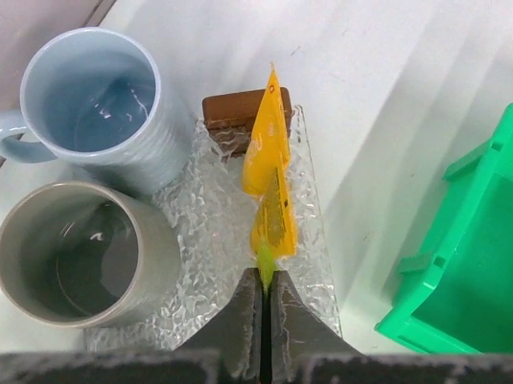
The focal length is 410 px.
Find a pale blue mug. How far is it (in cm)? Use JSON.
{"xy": [104, 115], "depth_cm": 33.7}
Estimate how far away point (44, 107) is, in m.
0.281
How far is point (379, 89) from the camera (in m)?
0.364
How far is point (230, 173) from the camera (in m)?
0.346
